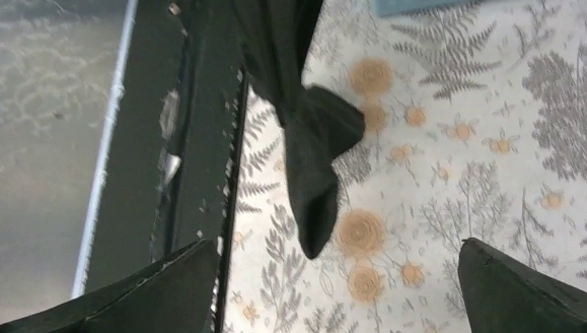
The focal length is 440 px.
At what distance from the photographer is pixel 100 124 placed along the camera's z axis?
44.4cm

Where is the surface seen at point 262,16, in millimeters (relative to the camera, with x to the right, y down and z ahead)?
(-12, -61, 187)

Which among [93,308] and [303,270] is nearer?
[93,308]

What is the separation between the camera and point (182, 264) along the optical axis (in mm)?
122

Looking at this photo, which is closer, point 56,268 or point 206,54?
point 56,268

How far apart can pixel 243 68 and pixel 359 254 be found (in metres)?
0.212

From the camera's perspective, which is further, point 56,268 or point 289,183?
point 56,268

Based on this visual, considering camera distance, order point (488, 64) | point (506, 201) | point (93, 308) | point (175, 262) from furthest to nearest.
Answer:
point (488, 64)
point (506, 201)
point (175, 262)
point (93, 308)

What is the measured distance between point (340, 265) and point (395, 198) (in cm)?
7.4

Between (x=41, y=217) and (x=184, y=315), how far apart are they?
14.29 inches

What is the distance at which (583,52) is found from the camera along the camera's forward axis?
37.9 centimetres

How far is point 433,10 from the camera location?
0.420 meters

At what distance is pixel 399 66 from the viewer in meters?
0.408

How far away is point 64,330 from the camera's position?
7.7cm

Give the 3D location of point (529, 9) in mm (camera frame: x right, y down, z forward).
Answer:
(224, -149, 402)

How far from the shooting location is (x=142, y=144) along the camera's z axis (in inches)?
16.84

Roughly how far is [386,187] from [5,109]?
1.272 feet

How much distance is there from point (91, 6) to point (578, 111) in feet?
1.616

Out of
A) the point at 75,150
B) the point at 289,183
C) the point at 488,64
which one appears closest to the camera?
the point at 289,183

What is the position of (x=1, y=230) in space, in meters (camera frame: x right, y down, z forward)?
(-0.268, 0.060, 0.427)

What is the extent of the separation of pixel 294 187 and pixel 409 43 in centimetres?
26.8

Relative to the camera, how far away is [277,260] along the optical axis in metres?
0.371

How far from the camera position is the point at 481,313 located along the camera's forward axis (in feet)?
0.394
